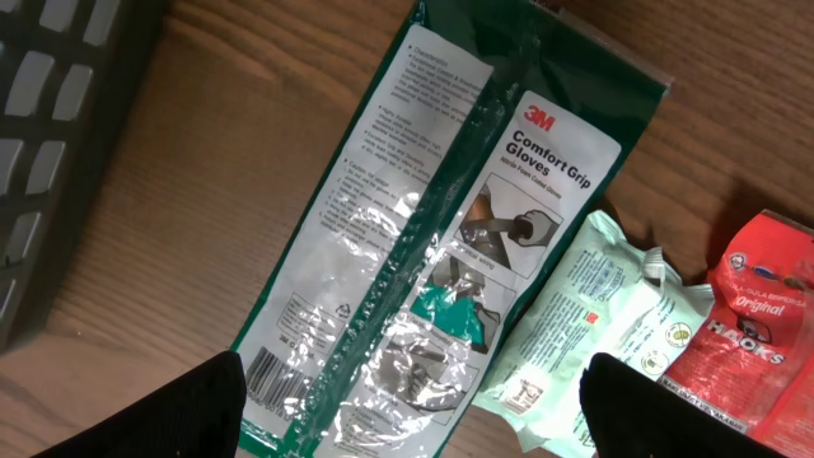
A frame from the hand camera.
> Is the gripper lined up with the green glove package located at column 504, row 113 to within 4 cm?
no
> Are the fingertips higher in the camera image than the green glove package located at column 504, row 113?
no
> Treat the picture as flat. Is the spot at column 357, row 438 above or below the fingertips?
below
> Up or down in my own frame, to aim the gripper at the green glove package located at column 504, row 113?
up
